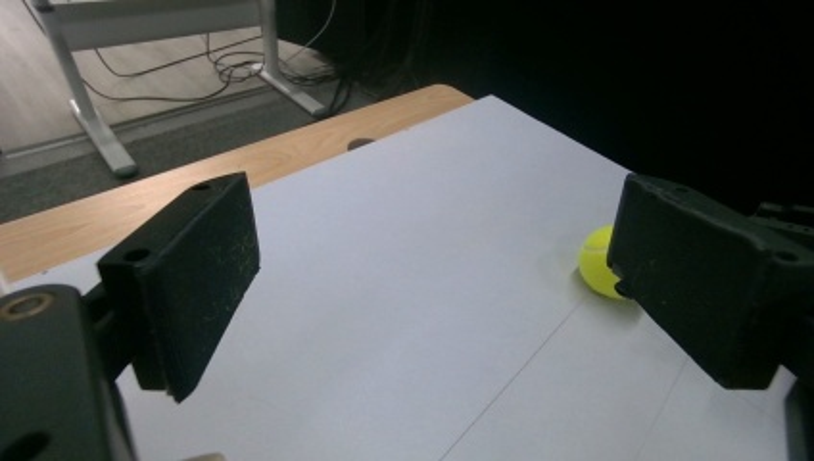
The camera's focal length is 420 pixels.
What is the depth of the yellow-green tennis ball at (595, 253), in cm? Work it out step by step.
Real size ≈ 5.3 cm
Opposite edges: (593, 233), (601, 292)
Apparent size = √((601 − 593)² + (292 − 233)²) = 60 px
Distance from the camera = focal length × real size / apparent size = 420 × 5.3 / 60 = 37.1 cm
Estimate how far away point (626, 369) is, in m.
0.336
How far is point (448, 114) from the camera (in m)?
0.609
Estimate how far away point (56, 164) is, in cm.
135.7
